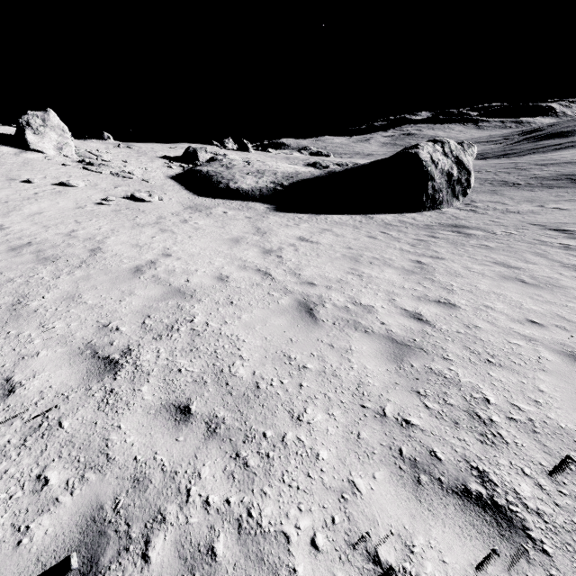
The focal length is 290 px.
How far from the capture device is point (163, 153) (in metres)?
35.5

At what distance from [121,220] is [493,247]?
14.6m

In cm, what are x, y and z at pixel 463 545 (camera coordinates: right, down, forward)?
(122, 180, 201)

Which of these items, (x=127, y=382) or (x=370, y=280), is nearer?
(x=127, y=382)

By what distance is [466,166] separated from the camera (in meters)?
23.6

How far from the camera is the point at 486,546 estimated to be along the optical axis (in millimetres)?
2010

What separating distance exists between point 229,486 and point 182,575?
0.59m

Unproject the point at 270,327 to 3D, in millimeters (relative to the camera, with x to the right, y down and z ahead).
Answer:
(-280, 624, 4594)

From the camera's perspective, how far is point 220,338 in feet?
13.9

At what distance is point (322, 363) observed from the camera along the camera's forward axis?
380 centimetres

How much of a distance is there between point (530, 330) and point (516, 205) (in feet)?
73.0

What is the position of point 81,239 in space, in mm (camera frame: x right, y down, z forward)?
(-6359, -1482, 8867)

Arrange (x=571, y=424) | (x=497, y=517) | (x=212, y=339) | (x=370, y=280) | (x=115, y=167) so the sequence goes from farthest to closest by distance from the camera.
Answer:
1. (x=115, y=167)
2. (x=370, y=280)
3. (x=212, y=339)
4. (x=571, y=424)
5. (x=497, y=517)

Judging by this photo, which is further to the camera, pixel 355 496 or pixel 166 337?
pixel 166 337

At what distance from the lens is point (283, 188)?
72.0 ft

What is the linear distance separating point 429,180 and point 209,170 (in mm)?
17689

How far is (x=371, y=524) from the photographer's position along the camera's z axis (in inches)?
83.3

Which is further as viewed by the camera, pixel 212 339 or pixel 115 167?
pixel 115 167

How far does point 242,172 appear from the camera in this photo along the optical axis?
2394cm

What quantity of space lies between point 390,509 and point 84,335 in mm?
4373

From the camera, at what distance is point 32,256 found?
7266 mm

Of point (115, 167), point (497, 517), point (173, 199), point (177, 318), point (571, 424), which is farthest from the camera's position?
point (115, 167)

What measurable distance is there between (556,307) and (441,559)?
595cm
